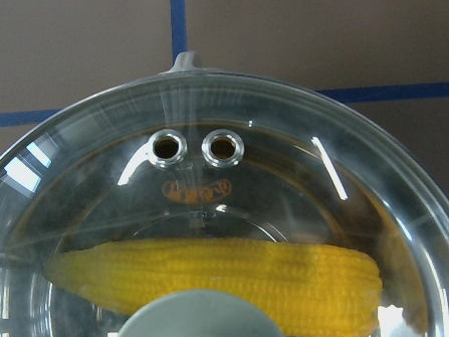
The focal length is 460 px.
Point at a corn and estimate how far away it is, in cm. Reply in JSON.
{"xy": [318, 290], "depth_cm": 23.0}
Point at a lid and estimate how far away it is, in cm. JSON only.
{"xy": [207, 161], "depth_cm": 22.5}
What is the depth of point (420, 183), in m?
0.19
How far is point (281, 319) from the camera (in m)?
0.23
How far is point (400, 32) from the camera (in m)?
0.32
